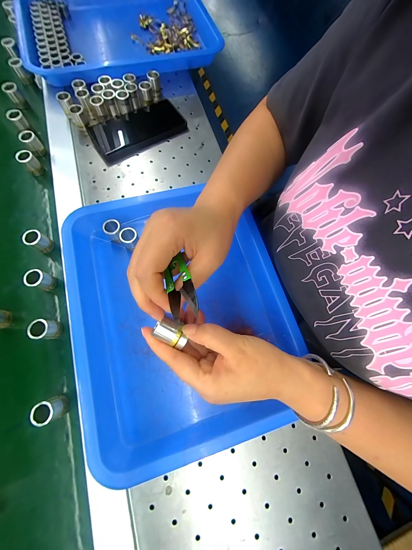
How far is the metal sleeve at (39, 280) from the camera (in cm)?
27.8
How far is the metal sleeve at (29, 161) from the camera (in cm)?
33.7
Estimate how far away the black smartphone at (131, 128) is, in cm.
37.9
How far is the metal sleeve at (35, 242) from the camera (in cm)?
29.3
